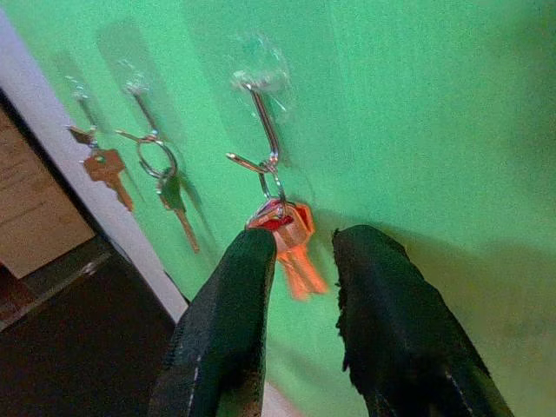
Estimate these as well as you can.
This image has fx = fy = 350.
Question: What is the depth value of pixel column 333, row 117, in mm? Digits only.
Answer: 86

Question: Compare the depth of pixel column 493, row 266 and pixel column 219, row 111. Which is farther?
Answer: pixel column 219, row 111

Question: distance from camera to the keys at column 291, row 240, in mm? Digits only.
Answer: 121

